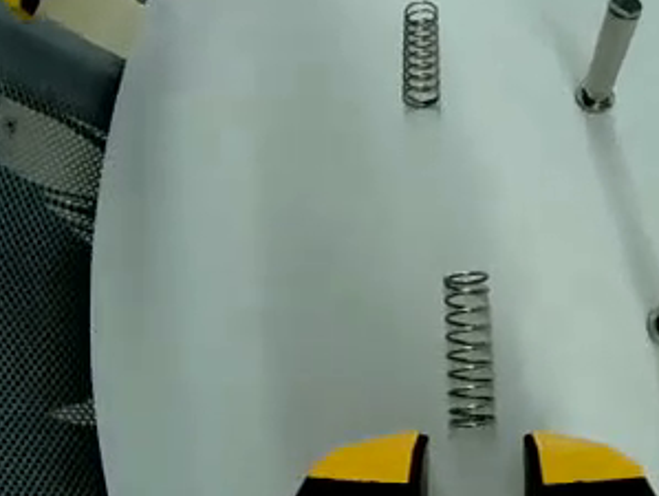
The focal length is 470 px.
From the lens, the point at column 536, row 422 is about 13.5 cm away.
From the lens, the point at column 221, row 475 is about 16.5 cm away.
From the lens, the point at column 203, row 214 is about 19.9 cm away.
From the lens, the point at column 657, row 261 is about 13.5 cm away.
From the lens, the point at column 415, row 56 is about 18.6 cm away.
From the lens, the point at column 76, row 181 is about 25.2 cm away.
